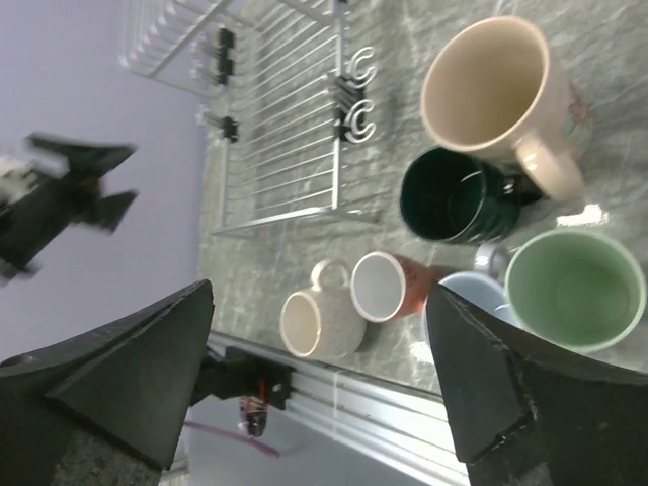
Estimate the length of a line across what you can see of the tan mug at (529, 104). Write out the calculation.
Actual span ≈ 13.2 cm
Edges: (435, 60), (589, 133)
Span in pixels = √((589 − 435)² + (133 − 60)²) = 170 px
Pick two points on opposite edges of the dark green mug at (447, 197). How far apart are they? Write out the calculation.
Actual span ≈ 11.0 cm
Edges: (403, 182), (516, 220)
Span in pixels = √((516 − 403)² + (220 − 182)²) = 119 px
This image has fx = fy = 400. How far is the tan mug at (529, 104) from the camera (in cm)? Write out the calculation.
Distance = focal length × actual span ÷ span in pixels = 400 × 13.2 ÷ 170 = 31.1 cm
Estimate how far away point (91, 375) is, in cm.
7.6
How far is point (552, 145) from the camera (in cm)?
26.0
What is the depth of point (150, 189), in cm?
86.3
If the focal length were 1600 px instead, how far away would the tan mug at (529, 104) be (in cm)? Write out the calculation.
Distance = focal length × actual span ÷ span in pixels = 1600 × 13.2 ÷ 170 = 124.2 cm
